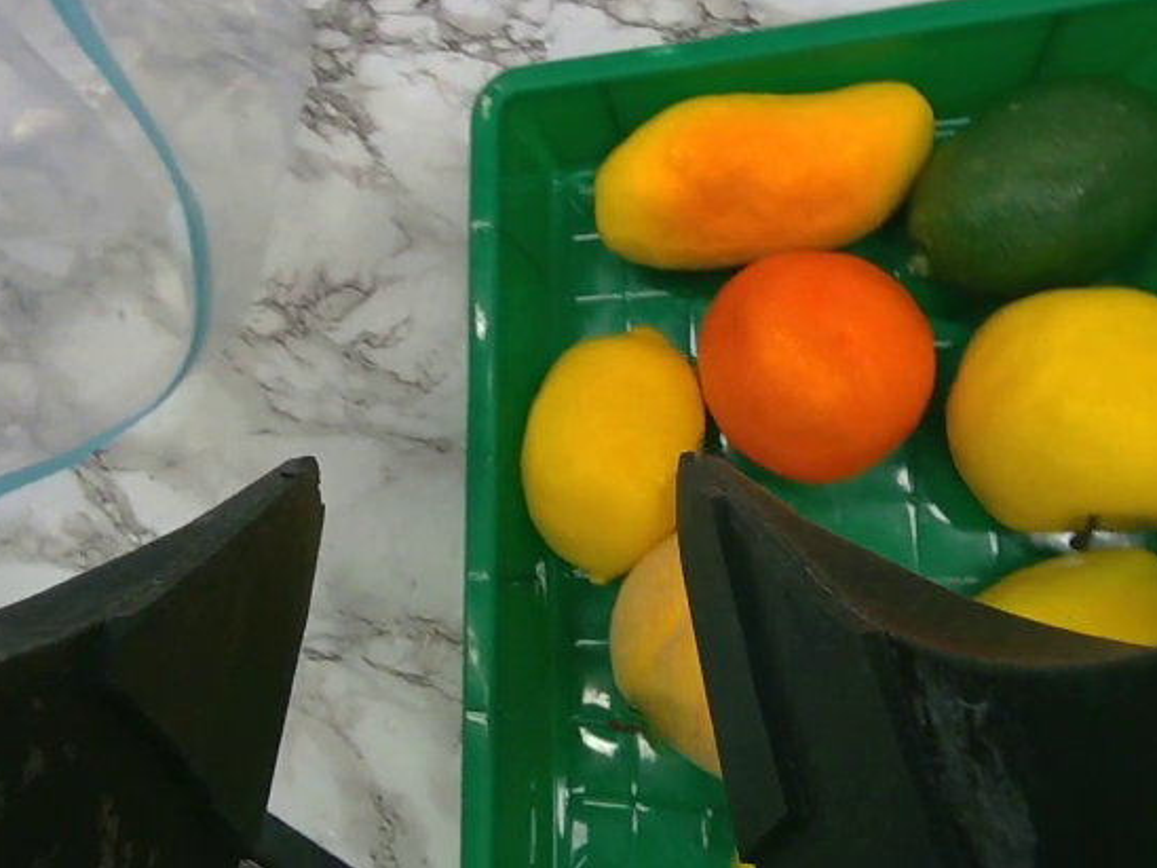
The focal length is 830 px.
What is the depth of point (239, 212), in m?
0.410
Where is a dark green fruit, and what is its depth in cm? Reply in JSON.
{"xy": [1065, 176], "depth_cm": 24.3}
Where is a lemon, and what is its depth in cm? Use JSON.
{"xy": [615, 417], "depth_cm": 27.1}
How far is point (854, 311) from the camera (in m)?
0.250
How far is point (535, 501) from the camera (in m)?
0.280
